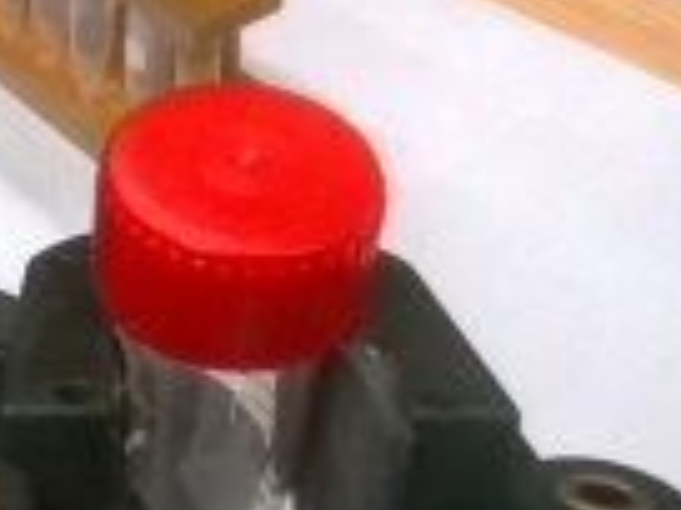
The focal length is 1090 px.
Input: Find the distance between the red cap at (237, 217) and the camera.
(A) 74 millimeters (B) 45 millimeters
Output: (A)
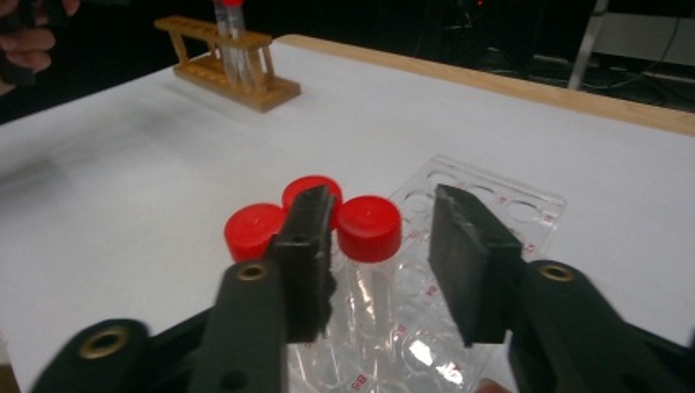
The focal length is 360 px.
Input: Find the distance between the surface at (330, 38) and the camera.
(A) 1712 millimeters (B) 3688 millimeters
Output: (A)
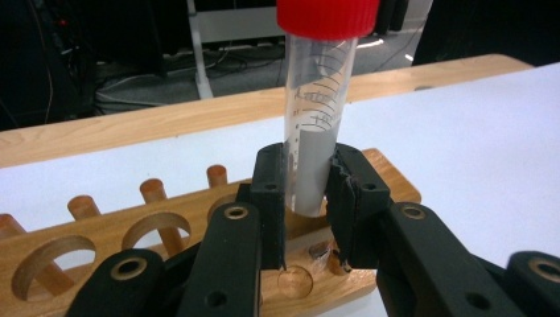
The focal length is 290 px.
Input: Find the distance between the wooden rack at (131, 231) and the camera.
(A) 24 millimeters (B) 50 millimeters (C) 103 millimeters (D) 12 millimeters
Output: (C)
